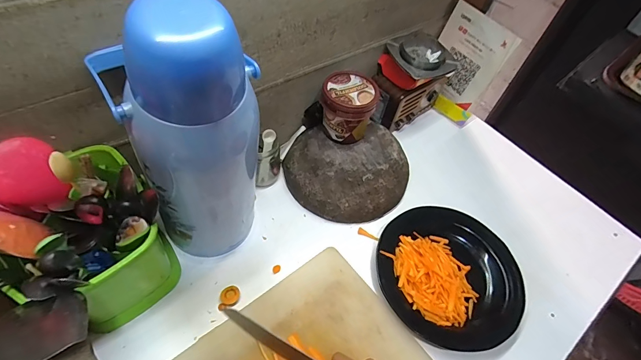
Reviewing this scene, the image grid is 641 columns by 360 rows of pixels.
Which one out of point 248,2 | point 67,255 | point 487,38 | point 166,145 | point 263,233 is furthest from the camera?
point 487,38

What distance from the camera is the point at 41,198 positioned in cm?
37.2

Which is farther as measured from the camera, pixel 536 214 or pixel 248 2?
pixel 536 214

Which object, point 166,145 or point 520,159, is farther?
point 520,159

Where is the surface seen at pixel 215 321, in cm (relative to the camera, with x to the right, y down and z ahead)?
(-14.9, 20.2, 49.0)

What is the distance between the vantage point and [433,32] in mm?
771

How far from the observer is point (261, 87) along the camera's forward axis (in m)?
0.544

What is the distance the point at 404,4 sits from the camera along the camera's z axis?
24.82 inches

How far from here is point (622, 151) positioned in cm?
111.0

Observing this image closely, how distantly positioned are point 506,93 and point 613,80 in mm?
723

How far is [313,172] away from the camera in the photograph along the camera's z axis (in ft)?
1.934

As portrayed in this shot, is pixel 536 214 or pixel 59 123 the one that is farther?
pixel 536 214

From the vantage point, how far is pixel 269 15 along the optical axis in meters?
0.456

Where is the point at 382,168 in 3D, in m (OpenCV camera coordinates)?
(0.109, -0.020, 0.604)

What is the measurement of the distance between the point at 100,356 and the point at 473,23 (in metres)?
0.855

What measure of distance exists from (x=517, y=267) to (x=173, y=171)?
21.03 inches

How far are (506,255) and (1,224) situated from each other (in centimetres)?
64.9

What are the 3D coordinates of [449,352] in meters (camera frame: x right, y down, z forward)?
(0.182, 0.243, 0.484)

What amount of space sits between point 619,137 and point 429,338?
1.027m

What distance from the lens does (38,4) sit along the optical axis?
11.64 inches

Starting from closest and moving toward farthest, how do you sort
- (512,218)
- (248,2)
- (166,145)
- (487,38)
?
(166,145), (248,2), (512,218), (487,38)

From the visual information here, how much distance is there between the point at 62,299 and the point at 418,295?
0.433 metres

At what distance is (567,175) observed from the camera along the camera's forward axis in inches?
63.86
